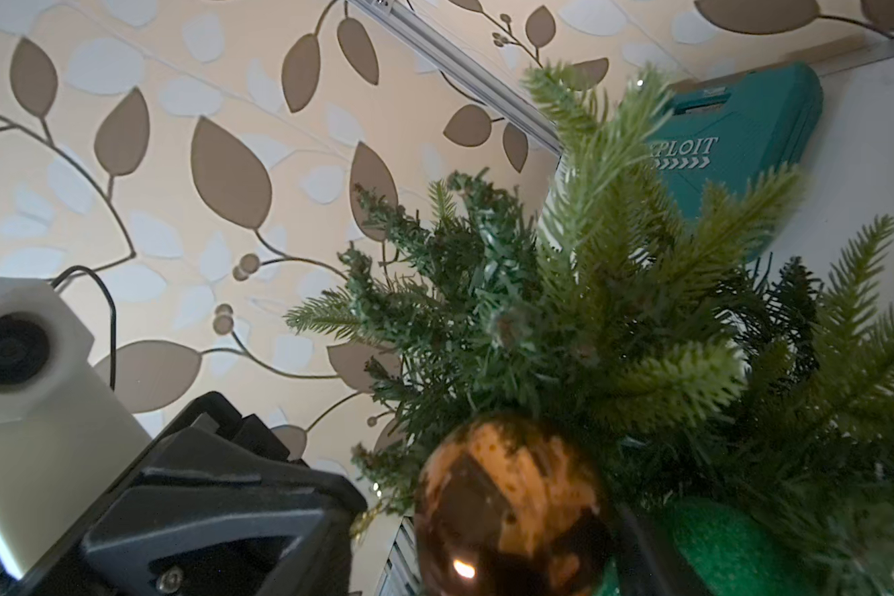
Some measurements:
How far above or below the gripper's pointing line does the glittery green bauble at pixel column 760, row 585 sit in the in-hand camera in inches? Answer: 0.8 in down
Operator check: the glittery green bauble at pixel column 760, row 585 left or right of TCP? Answer: Right
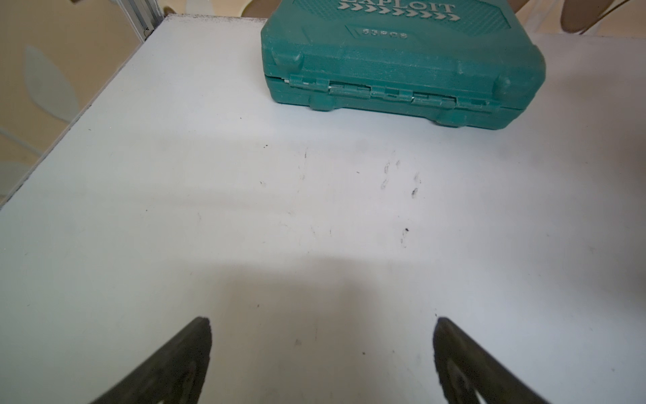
How far above or below the gripper's pointing line does the teal plastic tool case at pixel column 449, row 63 sit in the in-hand camera in inches? Answer: 3.9 in up
Operator check: the teal plastic tool case left or right of TCP? Answer: Right
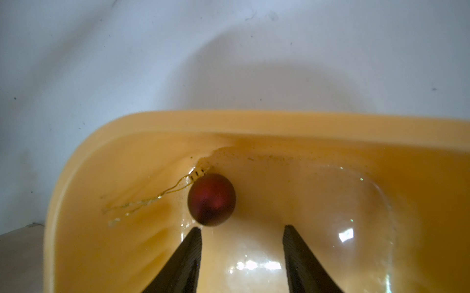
How far above or below the gripper's pointing line does the dark red ornament sit in the in-hand camera in inches? Answer: 0.7 in up
Operator check: the yellow tray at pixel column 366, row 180 left or right of TCP? Answer: Right
